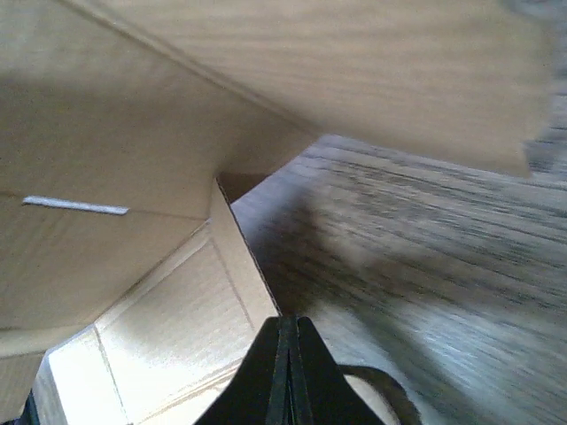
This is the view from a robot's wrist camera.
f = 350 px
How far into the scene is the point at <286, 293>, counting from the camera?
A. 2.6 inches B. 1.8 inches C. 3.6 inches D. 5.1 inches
D
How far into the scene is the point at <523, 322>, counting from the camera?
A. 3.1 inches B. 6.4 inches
A
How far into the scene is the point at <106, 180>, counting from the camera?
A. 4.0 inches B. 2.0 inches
A
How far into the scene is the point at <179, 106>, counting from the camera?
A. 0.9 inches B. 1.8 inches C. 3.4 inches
C
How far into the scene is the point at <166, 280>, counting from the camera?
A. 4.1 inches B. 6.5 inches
B
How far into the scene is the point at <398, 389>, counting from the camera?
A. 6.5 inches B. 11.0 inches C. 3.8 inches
C
